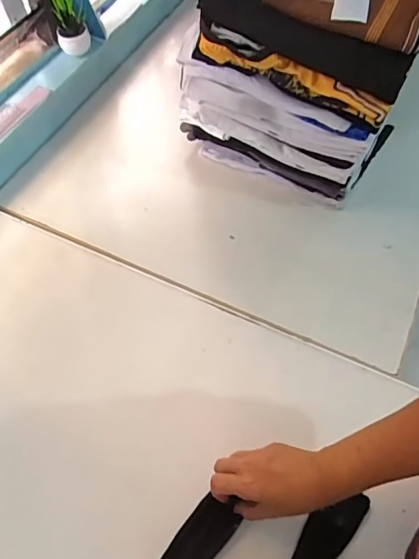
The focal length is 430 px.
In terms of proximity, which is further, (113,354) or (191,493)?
(113,354)

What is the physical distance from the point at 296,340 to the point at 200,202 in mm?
289

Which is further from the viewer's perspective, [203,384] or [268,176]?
[268,176]

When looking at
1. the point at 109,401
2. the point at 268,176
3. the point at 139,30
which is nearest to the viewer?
the point at 109,401

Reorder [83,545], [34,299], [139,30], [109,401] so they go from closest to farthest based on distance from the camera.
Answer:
[83,545], [109,401], [34,299], [139,30]

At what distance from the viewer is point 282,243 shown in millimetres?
689

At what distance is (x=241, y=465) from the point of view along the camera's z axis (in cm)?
44.9

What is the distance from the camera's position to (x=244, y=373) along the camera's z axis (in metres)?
0.58

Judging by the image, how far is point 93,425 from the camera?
0.55 m

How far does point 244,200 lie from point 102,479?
47.8 cm

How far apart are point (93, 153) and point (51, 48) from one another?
249 mm

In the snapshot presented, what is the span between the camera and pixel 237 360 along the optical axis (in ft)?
1.92

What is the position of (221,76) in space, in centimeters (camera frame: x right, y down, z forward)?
(1.5, -27.6, 60.4)

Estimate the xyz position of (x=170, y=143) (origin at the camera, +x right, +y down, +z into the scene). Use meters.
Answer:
(-0.075, -0.259, 0.841)

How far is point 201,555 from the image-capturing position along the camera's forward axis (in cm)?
46.3

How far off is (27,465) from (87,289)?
0.834ft

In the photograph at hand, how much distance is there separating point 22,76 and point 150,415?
0.69 meters

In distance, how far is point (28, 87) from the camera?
2.677ft

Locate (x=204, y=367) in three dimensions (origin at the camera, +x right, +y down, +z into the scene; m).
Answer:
(-0.007, 0.119, 0.581)

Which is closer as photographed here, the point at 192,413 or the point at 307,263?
the point at 192,413

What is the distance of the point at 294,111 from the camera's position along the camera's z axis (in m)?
0.61

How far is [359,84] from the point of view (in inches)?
22.82
